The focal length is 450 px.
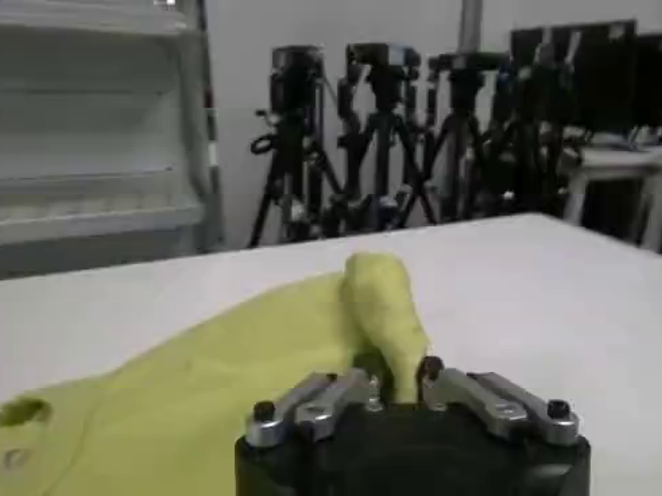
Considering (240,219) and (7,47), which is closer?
(7,47)

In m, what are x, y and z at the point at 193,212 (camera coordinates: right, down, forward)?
(-0.277, -0.073, 0.929)

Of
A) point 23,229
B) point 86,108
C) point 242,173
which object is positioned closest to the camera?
point 23,229

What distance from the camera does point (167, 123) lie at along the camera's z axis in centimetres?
121.5

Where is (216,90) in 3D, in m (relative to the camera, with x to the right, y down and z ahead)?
(-0.356, -0.493, 1.427)

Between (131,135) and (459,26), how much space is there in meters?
1.257

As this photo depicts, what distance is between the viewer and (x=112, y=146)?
1189 millimetres

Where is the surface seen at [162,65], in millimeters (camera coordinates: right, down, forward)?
(-426, -466, 1167)

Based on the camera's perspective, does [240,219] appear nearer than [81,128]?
No

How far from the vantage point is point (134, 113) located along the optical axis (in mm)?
1181

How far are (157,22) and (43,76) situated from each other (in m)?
0.428

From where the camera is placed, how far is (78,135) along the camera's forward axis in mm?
1158

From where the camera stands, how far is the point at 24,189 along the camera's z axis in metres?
1.093

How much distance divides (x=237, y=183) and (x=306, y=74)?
58.4 cm

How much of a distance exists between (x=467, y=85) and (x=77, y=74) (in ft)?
3.425

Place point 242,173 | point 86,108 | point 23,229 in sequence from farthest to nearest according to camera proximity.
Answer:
1. point 242,173
2. point 86,108
3. point 23,229

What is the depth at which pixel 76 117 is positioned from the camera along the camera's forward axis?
1.144m

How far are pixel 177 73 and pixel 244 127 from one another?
1.085 feet

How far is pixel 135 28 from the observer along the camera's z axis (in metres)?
0.851

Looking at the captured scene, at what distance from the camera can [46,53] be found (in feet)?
3.558

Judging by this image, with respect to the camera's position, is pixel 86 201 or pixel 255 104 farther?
pixel 255 104

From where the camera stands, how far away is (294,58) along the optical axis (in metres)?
1.057

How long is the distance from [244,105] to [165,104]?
1.045 ft
